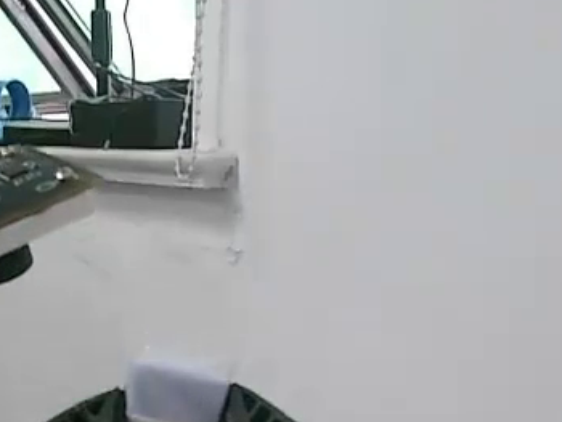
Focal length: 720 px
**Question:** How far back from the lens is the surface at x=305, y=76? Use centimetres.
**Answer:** roughly 62.0 centimetres

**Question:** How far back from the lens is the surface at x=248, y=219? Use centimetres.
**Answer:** roughly 67.8 centimetres

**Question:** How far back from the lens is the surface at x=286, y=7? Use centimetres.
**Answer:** roughly 63.3 centimetres

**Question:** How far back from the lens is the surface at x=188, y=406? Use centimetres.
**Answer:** roughly 12.1 centimetres

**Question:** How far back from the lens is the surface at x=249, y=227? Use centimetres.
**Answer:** roughly 67.6 centimetres

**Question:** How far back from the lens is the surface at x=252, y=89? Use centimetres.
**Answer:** roughly 66.5 centimetres

